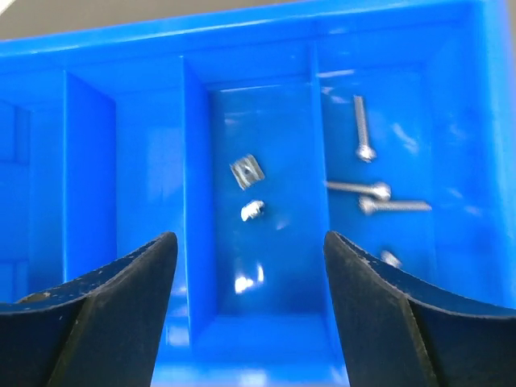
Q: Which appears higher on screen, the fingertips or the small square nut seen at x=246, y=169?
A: In the 2D image, the small square nut seen at x=246, y=169 appears higher than the fingertips.
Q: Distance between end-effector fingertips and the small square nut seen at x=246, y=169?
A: Estimated at 9.9 cm.
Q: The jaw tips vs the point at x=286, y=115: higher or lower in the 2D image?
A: The jaw tips are lower in the 2D image.
